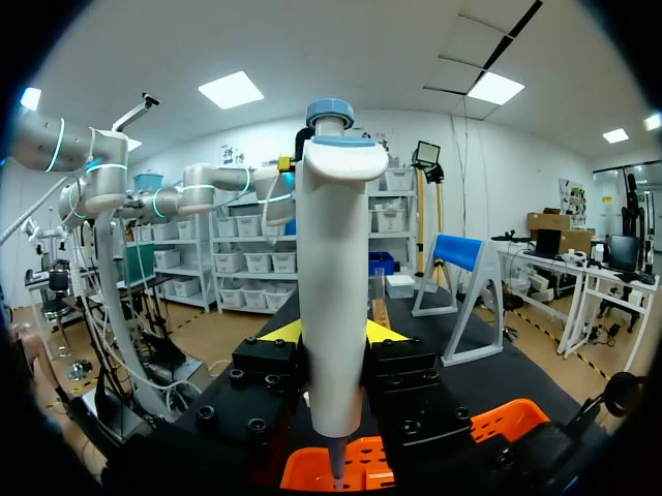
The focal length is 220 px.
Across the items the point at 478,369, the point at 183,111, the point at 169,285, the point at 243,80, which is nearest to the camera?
the point at 478,369

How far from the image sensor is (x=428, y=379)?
6.1cm

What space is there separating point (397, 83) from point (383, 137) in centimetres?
80.2

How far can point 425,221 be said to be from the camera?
8.428ft

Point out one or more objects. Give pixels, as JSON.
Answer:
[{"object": "orange basket", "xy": [506, 420]}]

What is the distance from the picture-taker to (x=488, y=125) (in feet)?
7.852

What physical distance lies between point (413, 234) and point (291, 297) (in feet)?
5.296

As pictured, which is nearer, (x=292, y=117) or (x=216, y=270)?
(x=216, y=270)

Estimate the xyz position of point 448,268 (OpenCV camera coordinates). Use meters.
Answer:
(0.364, 0.086, 0.636)

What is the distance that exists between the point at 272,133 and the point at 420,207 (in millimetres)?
2197

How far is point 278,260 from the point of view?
2343mm

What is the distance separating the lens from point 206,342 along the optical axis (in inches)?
66.16

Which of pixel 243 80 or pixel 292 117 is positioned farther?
pixel 292 117

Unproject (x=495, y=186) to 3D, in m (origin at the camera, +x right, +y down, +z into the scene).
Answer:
(2.325, -0.797, 2.467)

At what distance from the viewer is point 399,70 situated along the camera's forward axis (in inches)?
65.91

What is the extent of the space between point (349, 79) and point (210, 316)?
3.213 metres

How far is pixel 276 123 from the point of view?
8.844 feet

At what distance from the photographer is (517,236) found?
2473 millimetres
